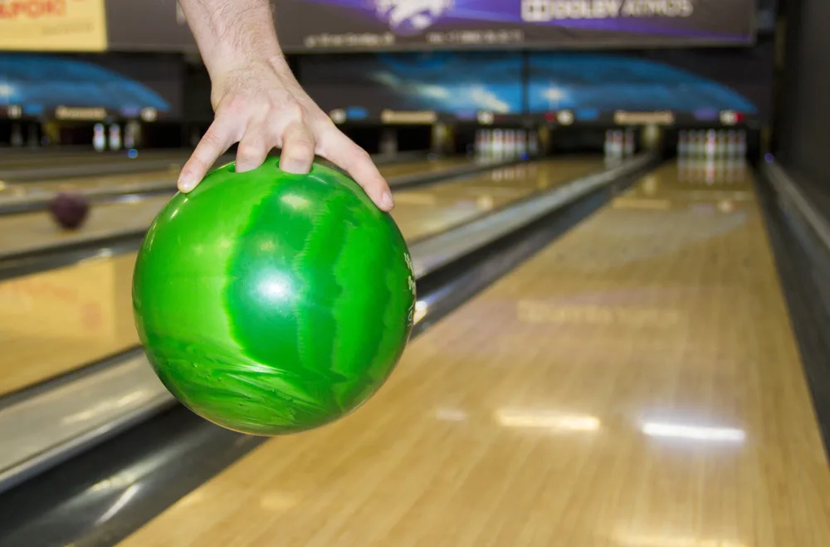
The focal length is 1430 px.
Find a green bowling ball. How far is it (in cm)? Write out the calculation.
Pixel: (272, 298)
Edge pixels: (133, 305), (414, 290)
Apparent size = sqrt((414 - 133)^2 + (305 - 290)^2) = 281 px
Physical size: about 21.6 cm
Distance from the camera = focal length * physical size / apparent size = 1430 * 21.6 / 281 = 109.9 cm
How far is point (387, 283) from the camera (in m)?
1.116
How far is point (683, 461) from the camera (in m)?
1.235
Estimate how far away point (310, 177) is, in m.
1.112
